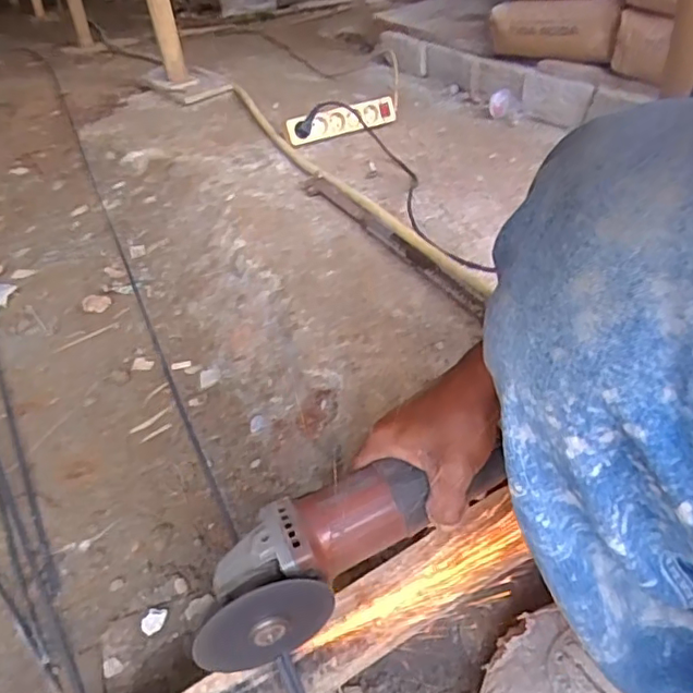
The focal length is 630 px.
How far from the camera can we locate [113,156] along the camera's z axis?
58.27 inches

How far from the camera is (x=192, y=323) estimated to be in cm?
97.3

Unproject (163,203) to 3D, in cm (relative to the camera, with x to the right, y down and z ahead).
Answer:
(-37.4, -29.4, 128.6)

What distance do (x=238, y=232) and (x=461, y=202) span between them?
16.35 inches

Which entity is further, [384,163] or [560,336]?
[384,163]

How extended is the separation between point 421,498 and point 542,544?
0.551 feet

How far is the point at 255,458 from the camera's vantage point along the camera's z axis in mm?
768

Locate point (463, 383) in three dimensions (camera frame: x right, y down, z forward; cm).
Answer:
(8.7, 2.7, 46.8)

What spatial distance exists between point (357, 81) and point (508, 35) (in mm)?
419

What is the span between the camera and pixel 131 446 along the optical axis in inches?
32.30

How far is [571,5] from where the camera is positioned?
4.260ft

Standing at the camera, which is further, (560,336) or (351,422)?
(351,422)

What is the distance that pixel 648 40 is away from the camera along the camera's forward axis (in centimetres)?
116.3

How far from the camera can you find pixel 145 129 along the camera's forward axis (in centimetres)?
149.7

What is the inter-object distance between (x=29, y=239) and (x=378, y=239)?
746 millimetres

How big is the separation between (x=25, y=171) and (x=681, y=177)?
1.631 meters

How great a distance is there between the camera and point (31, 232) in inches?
51.52

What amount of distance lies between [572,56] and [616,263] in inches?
53.05

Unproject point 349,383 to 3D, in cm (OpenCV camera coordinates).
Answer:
(0.3, 4.4, 75.5)

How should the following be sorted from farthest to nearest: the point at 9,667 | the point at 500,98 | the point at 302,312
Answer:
the point at 500,98 > the point at 302,312 > the point at 9,667

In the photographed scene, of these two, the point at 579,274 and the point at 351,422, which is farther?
the point at 351,422

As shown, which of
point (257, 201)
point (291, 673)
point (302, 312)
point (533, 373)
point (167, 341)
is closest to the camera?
point (533, 373)

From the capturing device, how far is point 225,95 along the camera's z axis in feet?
5.504
